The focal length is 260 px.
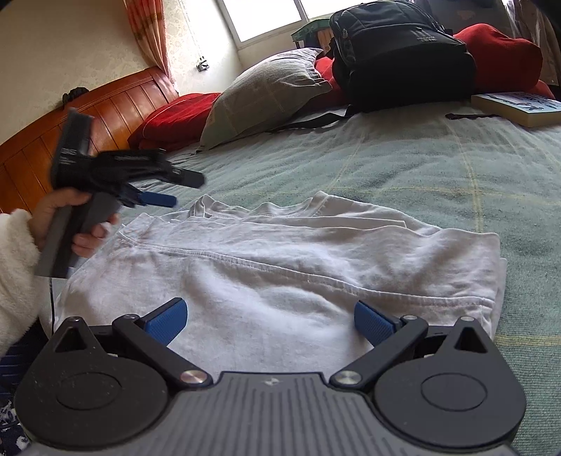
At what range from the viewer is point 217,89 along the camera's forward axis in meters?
2.12

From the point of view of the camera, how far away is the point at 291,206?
28.0 cm

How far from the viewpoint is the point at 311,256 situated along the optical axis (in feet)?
0.62

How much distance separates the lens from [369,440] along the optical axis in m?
0.04

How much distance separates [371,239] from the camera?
182mm

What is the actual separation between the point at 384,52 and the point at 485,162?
1.077ft

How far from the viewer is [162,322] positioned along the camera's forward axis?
0.336 ft

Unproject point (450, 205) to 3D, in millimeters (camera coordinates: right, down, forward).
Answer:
(157, -30, 189)

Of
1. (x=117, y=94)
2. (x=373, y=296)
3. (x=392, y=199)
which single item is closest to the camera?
(x=373, y=296)

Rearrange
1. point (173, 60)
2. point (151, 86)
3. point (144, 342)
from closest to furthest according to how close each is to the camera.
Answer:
point (144, 342), point (151, 86), point (173, 60)

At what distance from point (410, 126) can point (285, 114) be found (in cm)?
37.9

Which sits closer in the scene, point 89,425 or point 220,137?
point 89,425

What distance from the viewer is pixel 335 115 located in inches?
20.36

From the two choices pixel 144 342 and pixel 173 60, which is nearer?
pixel 144 342

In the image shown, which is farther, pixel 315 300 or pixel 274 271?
pixel 274 271

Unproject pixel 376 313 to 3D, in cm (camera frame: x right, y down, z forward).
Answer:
(4.9, 3.4, 11.1)

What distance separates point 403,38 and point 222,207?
1.676 ft

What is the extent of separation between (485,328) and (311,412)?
115 mm

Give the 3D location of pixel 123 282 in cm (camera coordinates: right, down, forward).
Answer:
(-16.8, 4.8, 26.0)

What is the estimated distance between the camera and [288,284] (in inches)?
7.01

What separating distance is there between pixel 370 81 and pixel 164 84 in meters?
1.61

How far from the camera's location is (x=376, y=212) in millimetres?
201

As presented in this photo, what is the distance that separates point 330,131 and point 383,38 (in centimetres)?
26.2
